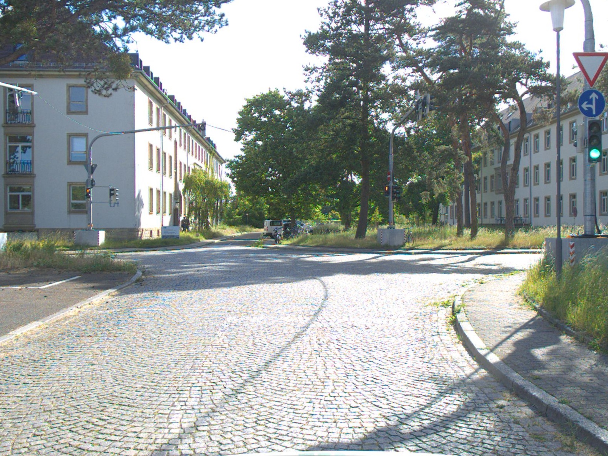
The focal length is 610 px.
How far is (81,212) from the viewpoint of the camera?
45707mm

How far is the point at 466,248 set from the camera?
33266 millimetres

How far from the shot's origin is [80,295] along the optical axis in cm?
1332

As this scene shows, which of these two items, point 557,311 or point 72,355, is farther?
point 557,311

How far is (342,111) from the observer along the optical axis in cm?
4182

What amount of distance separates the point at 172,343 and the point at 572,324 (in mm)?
5405

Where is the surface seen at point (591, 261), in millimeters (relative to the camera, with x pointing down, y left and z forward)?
(584, -5308, 11247)

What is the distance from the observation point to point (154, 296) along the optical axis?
13.1m

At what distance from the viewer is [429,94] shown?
3518 centimetres

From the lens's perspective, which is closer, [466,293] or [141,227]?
[466,293]

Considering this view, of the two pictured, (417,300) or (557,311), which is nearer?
(557,311)

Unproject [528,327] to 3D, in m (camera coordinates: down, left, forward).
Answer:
(1.36, -3.22, 8.75)

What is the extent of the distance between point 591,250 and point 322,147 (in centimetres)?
3002

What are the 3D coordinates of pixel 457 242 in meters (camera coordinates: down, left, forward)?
(0.78, -8.81, 35.03)

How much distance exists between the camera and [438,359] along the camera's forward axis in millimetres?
7268

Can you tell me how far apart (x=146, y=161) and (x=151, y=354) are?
44.0m

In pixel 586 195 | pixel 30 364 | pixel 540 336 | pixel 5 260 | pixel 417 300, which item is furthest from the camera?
pixel 586 195

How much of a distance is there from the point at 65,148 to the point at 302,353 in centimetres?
4251

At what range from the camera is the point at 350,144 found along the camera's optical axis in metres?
39.2

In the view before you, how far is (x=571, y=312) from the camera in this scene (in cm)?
848

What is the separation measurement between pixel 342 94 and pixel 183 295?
27.2m

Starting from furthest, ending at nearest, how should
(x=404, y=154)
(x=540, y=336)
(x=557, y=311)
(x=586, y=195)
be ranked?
1. (x=586, y=195)
2. (x=404, y=154)
3. (x=557, y=311)
4. (x=540, y=336)

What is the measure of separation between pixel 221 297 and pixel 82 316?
2764mm
